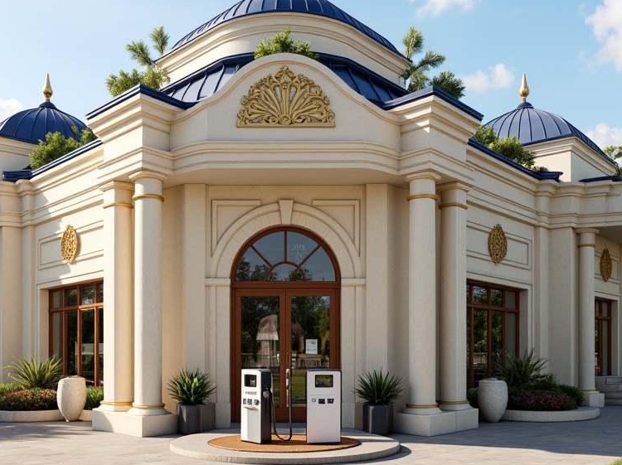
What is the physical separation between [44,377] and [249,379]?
8.45 meters

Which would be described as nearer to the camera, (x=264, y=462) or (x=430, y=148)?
(x=264, y=462)

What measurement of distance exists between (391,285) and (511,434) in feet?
12.3

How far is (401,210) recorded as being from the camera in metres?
16.2

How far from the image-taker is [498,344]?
20151mm

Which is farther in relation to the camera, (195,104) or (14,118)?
(14,118)

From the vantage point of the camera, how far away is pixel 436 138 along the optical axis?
1517 cm

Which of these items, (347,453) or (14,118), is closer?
(347,453)

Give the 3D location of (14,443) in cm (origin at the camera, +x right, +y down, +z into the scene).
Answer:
(-554, 393, 1392)

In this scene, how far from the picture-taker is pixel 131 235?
52.4ft

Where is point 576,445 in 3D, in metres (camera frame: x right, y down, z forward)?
(4.74, 3.80, 13.74)

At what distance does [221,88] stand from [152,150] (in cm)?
187

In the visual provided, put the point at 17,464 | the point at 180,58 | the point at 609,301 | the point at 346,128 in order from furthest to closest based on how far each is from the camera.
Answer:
the point at 609,301 → the point at 180,58 → the point at 346,128 → the point at 17,464

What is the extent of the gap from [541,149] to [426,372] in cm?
1232

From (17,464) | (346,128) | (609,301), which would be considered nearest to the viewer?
(17,464)

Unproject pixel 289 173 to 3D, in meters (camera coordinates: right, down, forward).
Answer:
(-0.43, -1.18, 15.00)

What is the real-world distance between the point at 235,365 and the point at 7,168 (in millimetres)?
12817

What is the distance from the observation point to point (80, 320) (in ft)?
63.9

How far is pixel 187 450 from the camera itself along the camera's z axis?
12.2 metres

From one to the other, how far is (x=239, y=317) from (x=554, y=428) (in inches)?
279

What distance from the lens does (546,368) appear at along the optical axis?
21178 millimetres

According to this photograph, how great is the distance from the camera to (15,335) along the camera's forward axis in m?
21.0

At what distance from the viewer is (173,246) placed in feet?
52.8
